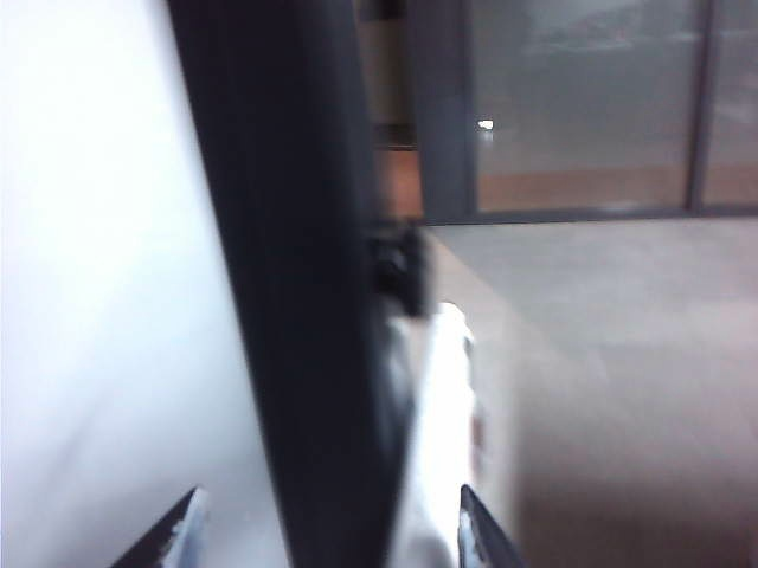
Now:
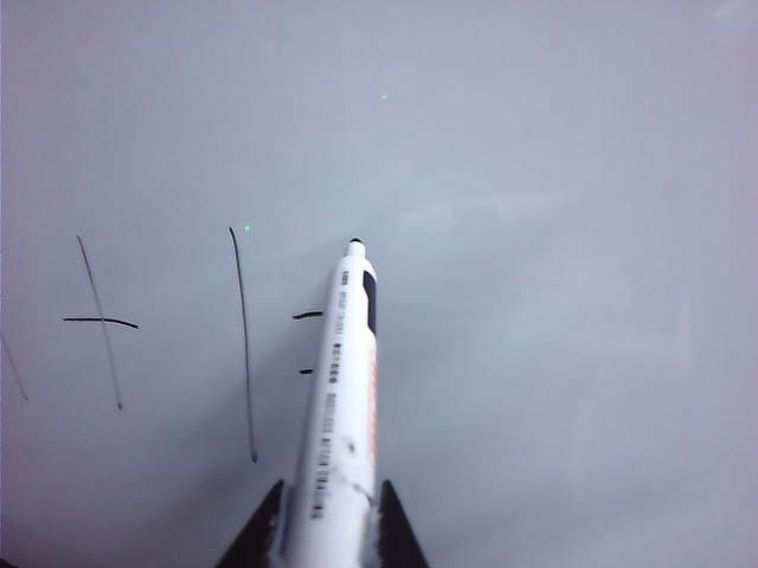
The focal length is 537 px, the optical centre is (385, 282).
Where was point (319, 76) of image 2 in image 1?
out of view
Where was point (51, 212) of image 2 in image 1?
out of view
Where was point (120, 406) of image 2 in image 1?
out of view
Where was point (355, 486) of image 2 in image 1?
moved
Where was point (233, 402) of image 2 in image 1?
out of view
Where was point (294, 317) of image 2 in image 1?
out of view
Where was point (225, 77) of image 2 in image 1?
out of view
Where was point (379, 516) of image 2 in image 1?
on the gripper
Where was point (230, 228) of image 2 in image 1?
out of view
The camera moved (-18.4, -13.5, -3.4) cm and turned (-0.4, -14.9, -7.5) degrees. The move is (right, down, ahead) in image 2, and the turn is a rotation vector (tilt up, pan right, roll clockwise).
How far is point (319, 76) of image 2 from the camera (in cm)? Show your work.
Same point in image 1: out of view, so can't triangulate
Depth by eye ≈ 18.6 cm
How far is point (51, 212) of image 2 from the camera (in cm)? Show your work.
Same point in image 1: out of view, so can't triangulate
Depth by eye ≈ 27.0 cm
